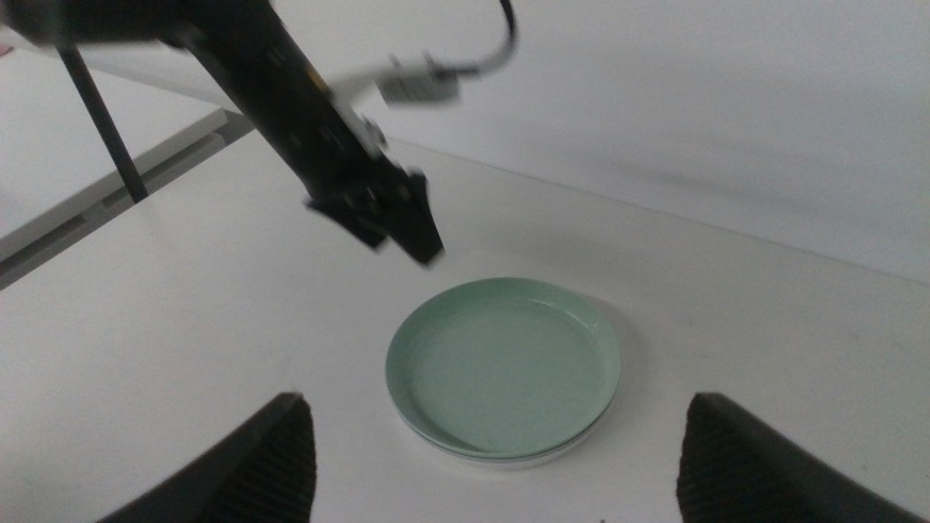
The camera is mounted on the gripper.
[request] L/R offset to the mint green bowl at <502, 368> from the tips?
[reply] 2.5 cm to the right
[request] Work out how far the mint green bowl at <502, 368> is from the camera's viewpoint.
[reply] 54.2 cm
